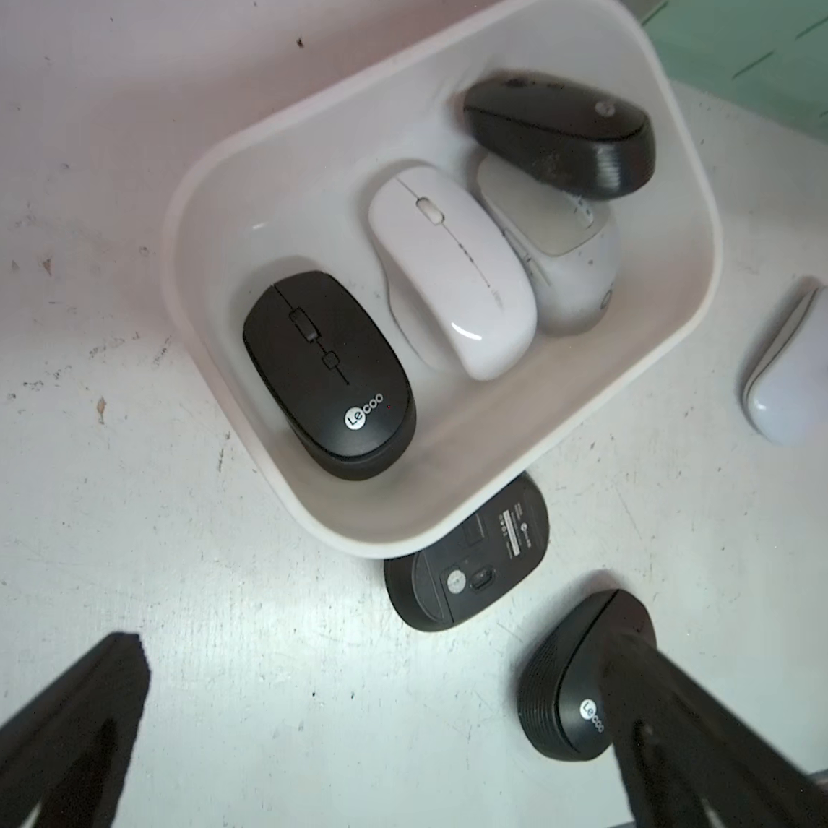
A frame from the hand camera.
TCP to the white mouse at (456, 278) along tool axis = 6.6 in.
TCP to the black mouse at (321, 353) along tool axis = 5.5 in.
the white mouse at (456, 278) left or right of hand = Right.
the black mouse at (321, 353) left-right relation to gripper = Left.
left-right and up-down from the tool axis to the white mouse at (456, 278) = 1.6 in to the right, 1.0 in up.
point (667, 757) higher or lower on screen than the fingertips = Lower.
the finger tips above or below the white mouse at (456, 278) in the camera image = Below.
